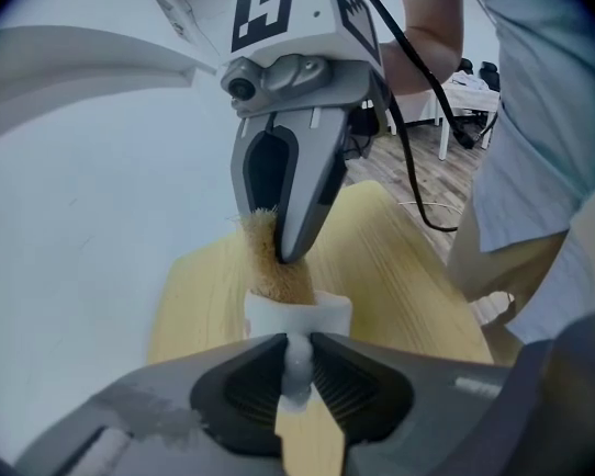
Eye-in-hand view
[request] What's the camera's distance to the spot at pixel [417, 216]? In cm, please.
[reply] about 95.5 centimetres
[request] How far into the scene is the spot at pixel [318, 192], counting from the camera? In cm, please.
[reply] about 9.5 centimetres
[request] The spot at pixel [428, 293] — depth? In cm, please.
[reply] about 16.6 centimetres
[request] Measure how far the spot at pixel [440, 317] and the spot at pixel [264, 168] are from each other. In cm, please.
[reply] about 23.9 centimetres
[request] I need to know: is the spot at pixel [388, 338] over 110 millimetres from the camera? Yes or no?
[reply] yes
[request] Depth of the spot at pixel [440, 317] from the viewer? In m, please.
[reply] about 0.144 metres
